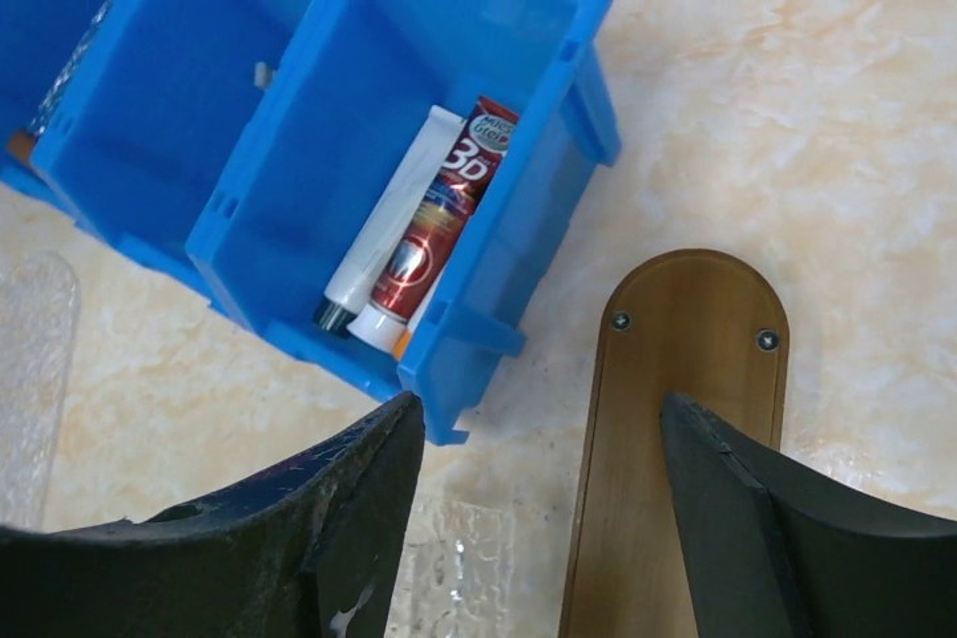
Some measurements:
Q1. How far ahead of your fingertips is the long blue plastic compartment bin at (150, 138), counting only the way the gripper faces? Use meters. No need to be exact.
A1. 0.27 m.

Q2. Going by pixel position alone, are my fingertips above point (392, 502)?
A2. Yes.

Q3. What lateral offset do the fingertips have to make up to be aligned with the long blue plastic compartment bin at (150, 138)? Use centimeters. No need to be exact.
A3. Left by 28 cm.

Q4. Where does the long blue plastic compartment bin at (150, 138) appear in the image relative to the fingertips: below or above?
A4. Above.

